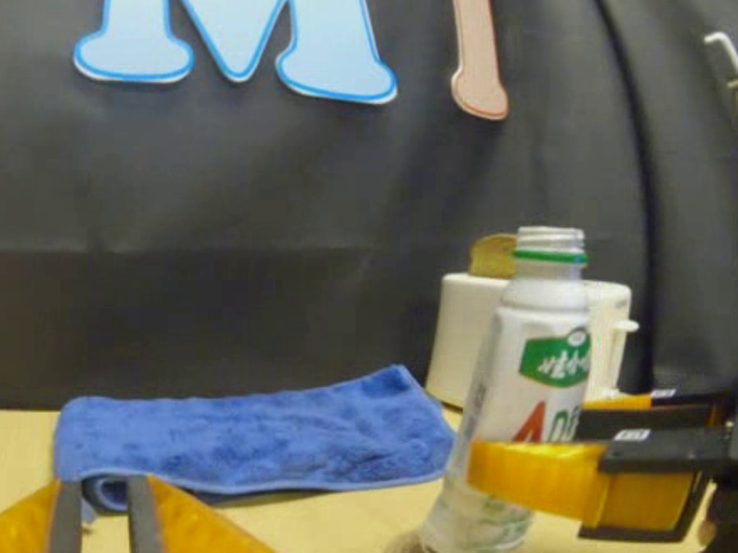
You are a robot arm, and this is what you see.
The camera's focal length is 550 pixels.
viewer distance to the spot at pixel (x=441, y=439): 19.0 inches
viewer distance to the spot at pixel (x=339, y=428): 19.3 inches
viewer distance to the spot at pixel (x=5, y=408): 18.5 inches
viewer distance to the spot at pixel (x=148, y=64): 19.8 inches
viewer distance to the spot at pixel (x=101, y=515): 12.4 inches
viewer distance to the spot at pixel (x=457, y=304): 26.3 inches
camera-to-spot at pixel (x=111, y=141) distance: 19.3 inches
